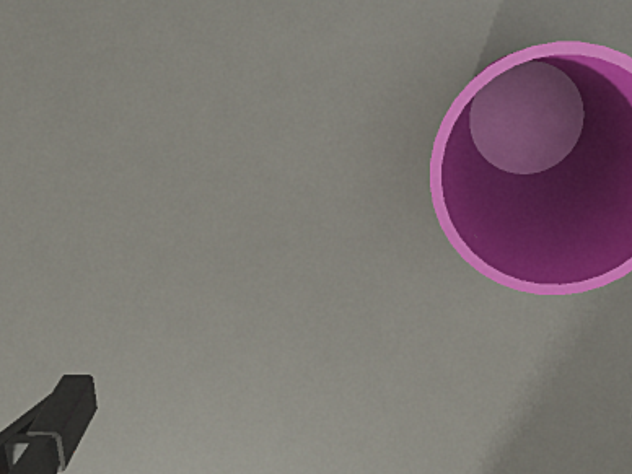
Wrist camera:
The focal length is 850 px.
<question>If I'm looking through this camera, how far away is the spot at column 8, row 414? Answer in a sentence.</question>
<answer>The z-distance from the camera to the spot at column 8, row 414 is 38.1 cm.</answer>
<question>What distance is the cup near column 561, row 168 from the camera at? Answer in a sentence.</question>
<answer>From the viewpoint of this photo, the cup near column 561, row 168 is 30.5 cm away.</answer>
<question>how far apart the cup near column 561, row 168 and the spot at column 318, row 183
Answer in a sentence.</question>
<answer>The spot at column 318, row 183 lies at a distance from the cup near column 561, row 168 of about 9.1 cm.</answer>
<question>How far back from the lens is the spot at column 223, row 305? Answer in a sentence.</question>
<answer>Along the camera's viewing axis, the spot at column 223, row 305 is 35.1 cm out.</answer>
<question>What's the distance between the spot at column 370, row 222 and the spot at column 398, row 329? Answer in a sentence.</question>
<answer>The 3D distance between the spot at column 370, row 222 and the spot at column 398, row 329 comes to 4.6 cm.</answer>
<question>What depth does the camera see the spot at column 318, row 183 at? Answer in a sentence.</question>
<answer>The camera is separated from the spot at column 318, row 183 by 33.0 cm.</answer>
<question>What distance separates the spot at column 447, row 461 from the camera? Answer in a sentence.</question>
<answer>The depth of the spot at column 447, row 461 is 35.7 cm.</answer>
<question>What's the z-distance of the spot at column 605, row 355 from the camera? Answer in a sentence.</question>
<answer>Along the camera's viewing axis, the spot at column 605, row 355 is 33.4 cm out.</answer>
